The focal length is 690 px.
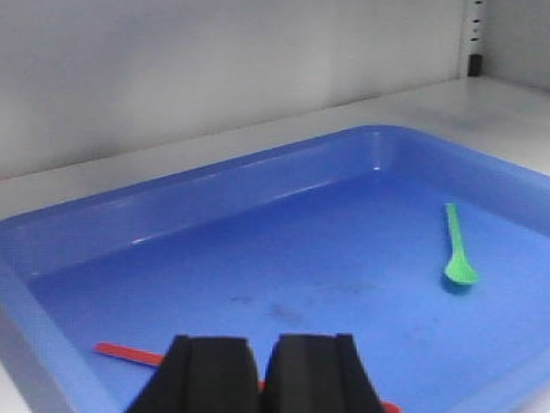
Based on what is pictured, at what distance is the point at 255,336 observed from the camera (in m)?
0.340

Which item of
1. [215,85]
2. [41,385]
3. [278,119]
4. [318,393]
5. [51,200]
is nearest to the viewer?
[318,393]

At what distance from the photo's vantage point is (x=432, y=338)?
0.340 meters

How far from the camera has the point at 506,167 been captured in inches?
18.24

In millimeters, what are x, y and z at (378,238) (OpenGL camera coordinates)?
(64, -20, -433)

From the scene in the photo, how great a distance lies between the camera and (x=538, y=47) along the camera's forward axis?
0.735m

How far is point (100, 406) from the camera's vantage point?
25.2cm

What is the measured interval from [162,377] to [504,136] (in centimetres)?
57.4

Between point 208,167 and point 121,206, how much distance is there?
0.227 feet

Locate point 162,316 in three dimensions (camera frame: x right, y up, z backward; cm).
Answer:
(-5.7, -5.6, -35.3)

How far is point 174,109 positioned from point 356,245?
0.248 m

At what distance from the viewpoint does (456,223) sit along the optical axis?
0.439m

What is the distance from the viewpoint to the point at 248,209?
468 millimetres

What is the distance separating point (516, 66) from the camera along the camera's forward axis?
0.761m

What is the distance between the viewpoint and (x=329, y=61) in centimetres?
68.1

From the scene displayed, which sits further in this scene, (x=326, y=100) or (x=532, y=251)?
(x=326, y=100)

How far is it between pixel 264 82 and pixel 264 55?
0.025m

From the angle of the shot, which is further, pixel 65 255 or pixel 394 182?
pixel 394 182

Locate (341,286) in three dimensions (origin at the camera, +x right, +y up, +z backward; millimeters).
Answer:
(37, -44, -381)

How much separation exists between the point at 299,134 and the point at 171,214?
21.9cm

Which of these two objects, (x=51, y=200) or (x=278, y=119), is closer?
(x=51, y=200)

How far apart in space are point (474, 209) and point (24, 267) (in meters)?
0.288

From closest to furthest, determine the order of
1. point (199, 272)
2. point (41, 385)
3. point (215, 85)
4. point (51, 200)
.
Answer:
point (41, 385), point (199, 272), point (51, 200), point (215, 85)
